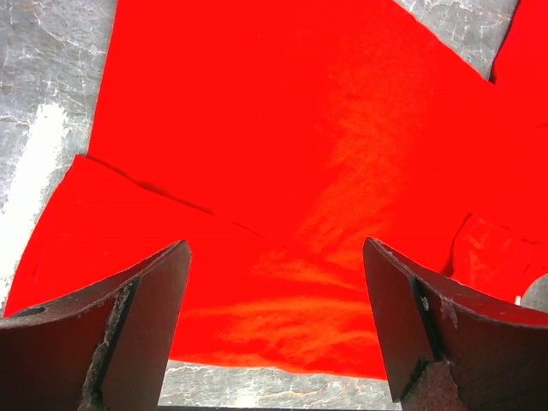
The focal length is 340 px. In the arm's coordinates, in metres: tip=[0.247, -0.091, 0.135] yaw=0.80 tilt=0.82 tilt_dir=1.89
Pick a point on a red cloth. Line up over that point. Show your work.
Red cloth: pixel (272, 134)
Where the gripper would land: (204, 206)
Offset right in the image ≈ 0.058 m
Offset up in the image ≈ 0.055 m
Image right, in the arm's axes = (cos(yaw), sin(yaw)) = (cos(0.80), sin(0.80)) = (0.697, 0.717)
Image up, in the arm's axes = (-sin(yaw), cos(yaw)) = (-0.717, 0.697)
Move = offset right × image right + offset up × image up = 0.058 × (0.697, 0.717) + 0.055 × (-0.717, 0.697) = (0.001, 0.080) m
Goal = tip + move = (0.247, -0.091) + (0.001, 0.080) = (0.248, -0.011) m
Distance to move = √(0.001² + 0.080²) = 0.080 m
Lined up before the move (within 0.02 m)? 0.080 ≥ 0.02, so no
